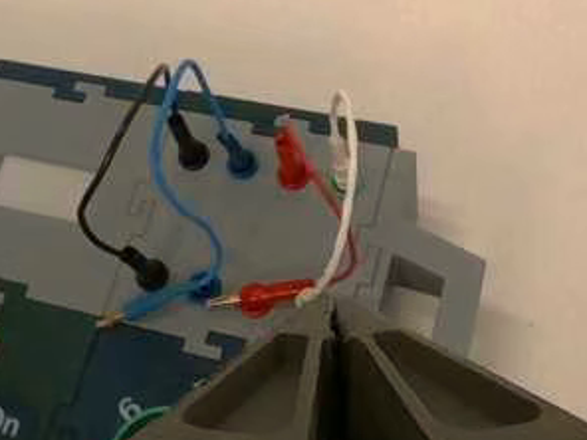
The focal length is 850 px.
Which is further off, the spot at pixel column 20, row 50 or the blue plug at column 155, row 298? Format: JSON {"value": "spot at pixel column 20, row 50"}
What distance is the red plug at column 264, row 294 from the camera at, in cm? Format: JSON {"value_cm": 32.6}
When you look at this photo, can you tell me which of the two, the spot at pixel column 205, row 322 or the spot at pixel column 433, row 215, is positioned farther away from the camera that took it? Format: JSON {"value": "spot at pixel column 433, row 215"}
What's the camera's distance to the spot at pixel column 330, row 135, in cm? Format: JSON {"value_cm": 35.4}
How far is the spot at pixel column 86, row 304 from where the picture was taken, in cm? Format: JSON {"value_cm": 34.6}
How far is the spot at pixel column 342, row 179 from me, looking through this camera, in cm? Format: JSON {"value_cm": 34.5}
